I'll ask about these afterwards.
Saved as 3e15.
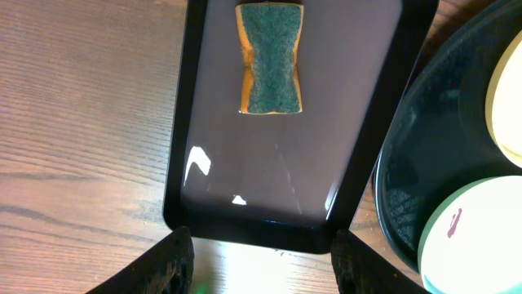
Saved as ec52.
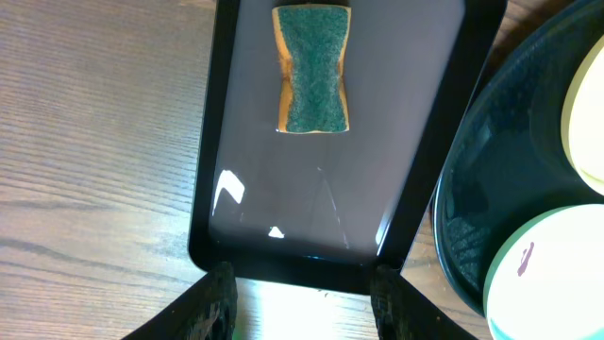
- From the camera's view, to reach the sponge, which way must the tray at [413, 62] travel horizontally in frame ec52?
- left
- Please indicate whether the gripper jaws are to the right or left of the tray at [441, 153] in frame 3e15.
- left
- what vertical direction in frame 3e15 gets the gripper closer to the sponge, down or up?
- up
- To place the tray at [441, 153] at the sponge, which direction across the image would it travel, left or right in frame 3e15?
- left
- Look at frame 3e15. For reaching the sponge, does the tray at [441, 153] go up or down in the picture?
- up
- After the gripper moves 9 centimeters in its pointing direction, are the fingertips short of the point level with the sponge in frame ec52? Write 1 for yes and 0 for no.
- 1
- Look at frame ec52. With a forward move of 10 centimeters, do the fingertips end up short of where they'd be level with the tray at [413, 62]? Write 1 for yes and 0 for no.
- 1
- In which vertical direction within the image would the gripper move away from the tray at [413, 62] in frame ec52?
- down
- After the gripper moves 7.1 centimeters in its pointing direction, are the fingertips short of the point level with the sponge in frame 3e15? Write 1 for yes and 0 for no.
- 1
